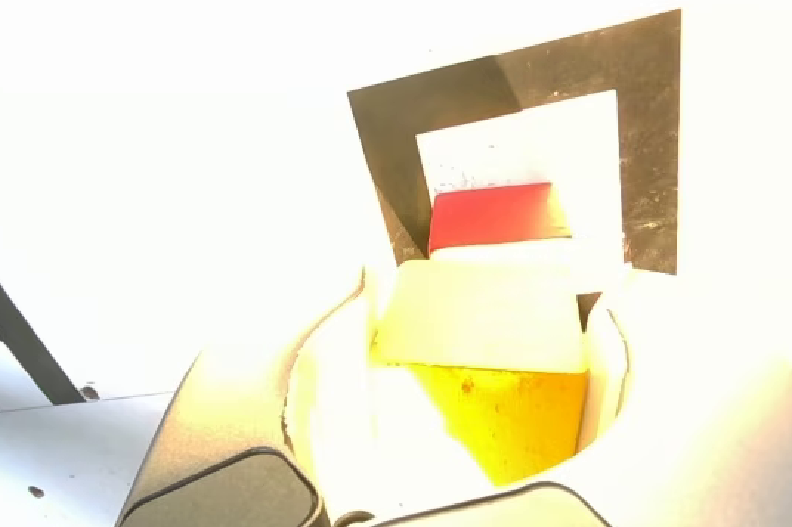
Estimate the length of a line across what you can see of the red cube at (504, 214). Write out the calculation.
Real size ≈ 3.9 cm
Edge pixels: (430, 223), (561, 208)
Apparent size = √((561 − 430)² + (223 − 208)²) = 132 px
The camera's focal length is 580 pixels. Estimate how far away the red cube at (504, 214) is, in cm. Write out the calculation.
Depth = focal length × real size / apparent size = 580 × 3.9 / 132 = 17.1 cm
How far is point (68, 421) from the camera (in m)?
0.293
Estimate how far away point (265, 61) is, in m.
0.179
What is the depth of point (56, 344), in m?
0.262
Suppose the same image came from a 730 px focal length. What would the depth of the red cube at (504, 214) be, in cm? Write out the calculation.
Depth = focal length × real size / apparent size = 730 × 3.9 / 132 = 21.6 cm
